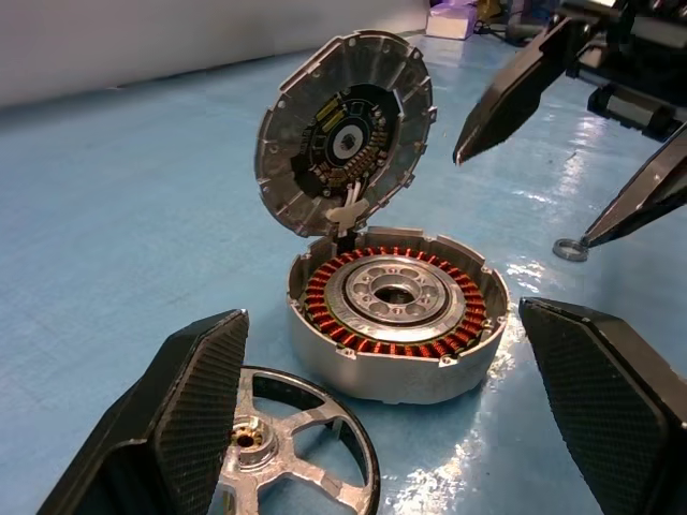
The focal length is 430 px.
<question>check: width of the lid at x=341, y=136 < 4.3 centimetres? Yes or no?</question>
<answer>No.</answer>
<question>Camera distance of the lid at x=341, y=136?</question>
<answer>174 millimetres.</answer>
